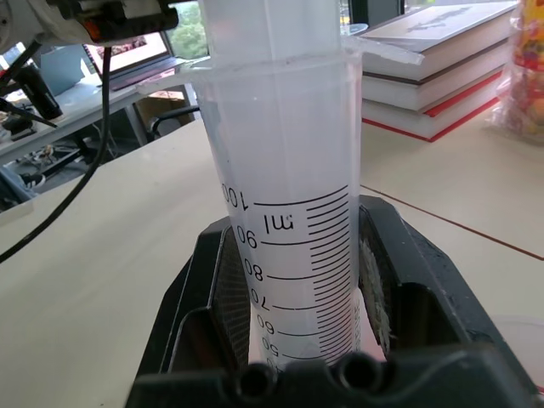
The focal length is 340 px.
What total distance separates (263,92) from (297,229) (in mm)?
28

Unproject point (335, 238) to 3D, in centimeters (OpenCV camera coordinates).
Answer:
(1.5, 0.8, 7.4)

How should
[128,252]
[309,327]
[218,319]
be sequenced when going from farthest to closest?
[128,252] > [309,327] > [218,319]

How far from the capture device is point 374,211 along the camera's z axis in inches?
2.92

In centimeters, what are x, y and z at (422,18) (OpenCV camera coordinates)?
(21.2, -25.4, 45.4)

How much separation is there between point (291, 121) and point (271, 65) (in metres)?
0.01

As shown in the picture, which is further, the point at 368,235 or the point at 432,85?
the point at 432,85

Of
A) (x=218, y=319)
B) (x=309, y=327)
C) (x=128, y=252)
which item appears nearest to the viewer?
(x=218, y=319)

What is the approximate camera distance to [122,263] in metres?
0.32

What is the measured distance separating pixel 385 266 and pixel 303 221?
0.02 meters

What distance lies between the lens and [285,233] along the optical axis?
7.1 centimetres

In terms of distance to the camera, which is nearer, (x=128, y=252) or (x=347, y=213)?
(x=347, y=213)

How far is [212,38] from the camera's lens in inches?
2.49

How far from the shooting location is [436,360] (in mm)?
54

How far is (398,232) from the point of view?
0.07m

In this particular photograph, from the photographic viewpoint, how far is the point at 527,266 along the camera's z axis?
9.27 inches

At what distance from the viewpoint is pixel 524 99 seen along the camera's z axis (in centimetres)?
33.5

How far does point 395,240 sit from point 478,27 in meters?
0.43

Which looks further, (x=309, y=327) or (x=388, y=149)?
(x=388, y=149)

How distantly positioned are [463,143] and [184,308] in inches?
15.91

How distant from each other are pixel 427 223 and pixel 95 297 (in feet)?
0.96

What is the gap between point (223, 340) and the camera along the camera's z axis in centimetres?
6.3

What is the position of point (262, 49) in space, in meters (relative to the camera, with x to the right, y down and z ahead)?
(-0.001, -0.029, 0.062)
